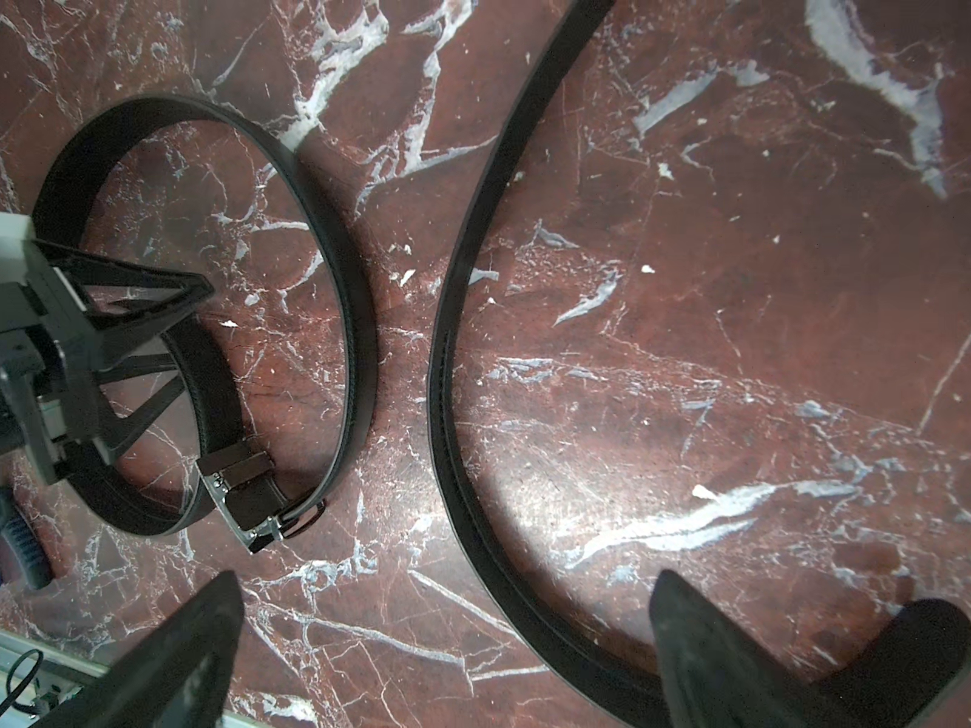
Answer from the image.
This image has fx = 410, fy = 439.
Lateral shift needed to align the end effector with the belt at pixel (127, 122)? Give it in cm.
left: 22.2
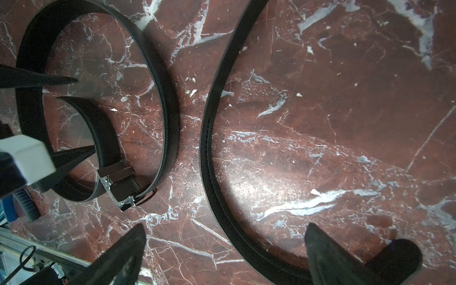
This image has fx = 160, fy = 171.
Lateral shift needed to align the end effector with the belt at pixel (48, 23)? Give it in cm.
left: 27.0
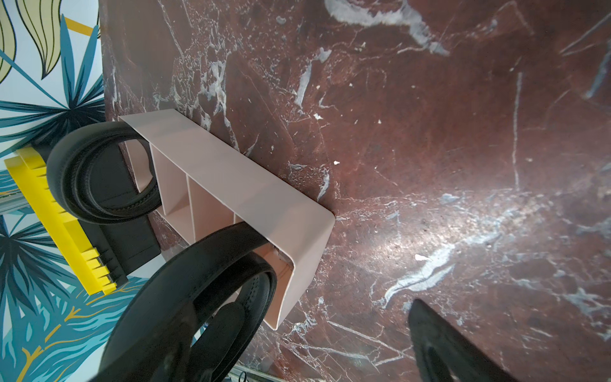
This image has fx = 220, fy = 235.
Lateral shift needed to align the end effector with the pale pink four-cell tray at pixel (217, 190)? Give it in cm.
left: 7.9
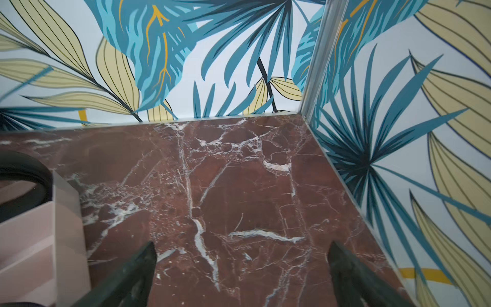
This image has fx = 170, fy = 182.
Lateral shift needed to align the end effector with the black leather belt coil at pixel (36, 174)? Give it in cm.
left: 31.1
